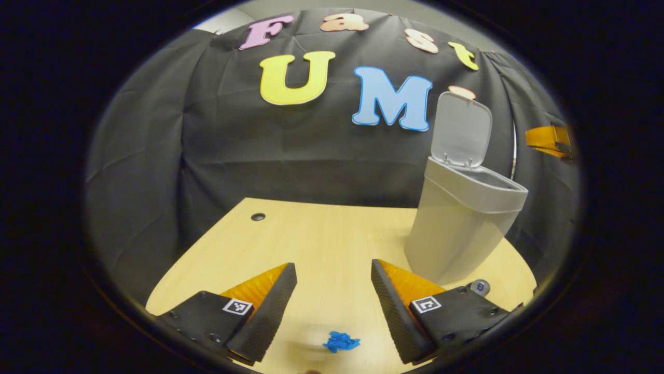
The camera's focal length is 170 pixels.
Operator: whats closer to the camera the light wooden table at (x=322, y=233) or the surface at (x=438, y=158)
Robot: The surface at (x=438, y=158)
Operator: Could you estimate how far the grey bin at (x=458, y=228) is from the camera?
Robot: 231 mm
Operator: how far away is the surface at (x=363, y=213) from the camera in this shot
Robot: 669 mm
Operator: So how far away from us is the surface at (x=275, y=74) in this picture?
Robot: 584 mm
